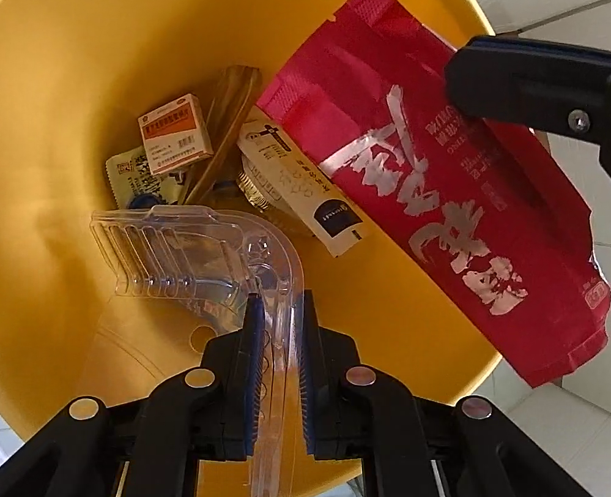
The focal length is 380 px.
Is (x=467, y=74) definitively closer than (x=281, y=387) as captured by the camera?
Yes

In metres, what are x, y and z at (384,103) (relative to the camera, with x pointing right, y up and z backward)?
(0.022, 0.039, -0.096)

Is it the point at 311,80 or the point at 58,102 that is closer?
the point at 311,80

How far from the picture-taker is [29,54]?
96 millimetres

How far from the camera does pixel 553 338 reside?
0.104 metres

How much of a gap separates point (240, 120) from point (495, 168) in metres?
0.222

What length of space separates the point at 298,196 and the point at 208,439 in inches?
7.93

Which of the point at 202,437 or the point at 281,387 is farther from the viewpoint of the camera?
the point at 281,387

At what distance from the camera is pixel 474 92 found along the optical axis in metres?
0.081

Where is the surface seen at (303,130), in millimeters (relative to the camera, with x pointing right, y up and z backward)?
(-1, 35, -107)

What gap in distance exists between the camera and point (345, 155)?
4.11 inches

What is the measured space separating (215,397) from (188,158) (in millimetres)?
219

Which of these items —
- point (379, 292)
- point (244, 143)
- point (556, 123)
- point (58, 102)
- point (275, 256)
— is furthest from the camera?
point (244, 143)

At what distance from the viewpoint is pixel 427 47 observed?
0.089 m

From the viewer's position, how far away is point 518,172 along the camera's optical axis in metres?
0.090

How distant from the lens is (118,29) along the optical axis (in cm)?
13.2

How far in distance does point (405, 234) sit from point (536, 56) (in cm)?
6.3

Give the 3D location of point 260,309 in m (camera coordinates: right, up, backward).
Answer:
(-0.012, -0.017, -0.104)

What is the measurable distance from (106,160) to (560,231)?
0.913 ft

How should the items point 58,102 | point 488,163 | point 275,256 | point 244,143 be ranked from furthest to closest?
point 244,143 → point 58,102 → point 275,256 → point 488,163

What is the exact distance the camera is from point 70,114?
0.544 ft

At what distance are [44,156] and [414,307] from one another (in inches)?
8.07

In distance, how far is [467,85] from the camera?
8.2 centimetres
